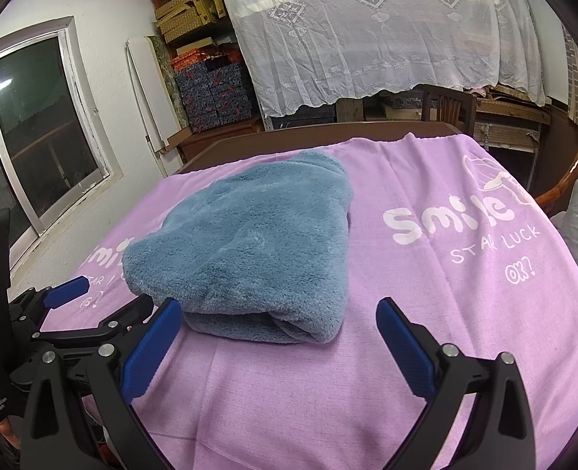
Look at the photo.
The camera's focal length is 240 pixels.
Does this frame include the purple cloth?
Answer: Yes.
